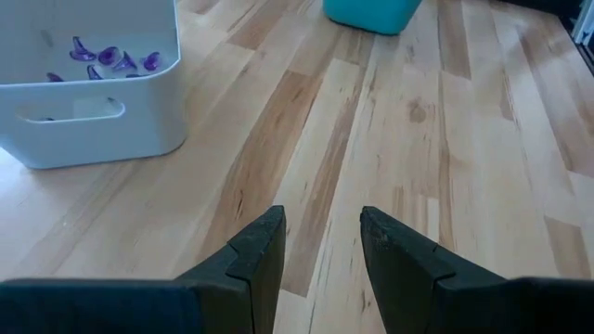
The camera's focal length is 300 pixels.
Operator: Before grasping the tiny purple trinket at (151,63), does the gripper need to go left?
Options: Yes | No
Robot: Yes
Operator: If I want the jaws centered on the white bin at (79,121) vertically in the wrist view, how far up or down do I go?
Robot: up 0.7 inches
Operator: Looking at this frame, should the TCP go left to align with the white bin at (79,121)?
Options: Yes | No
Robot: Yes
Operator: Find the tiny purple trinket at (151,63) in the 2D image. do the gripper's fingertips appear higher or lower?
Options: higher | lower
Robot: lower
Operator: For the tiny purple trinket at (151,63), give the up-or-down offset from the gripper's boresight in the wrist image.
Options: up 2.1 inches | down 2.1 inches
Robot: up 2.1 inches
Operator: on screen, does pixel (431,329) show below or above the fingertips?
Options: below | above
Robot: below
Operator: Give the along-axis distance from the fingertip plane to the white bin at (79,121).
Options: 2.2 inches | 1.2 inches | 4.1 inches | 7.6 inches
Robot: 4.1 inches
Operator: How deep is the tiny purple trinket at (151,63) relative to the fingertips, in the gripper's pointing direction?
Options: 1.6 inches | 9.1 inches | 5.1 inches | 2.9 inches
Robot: 9.1 inches
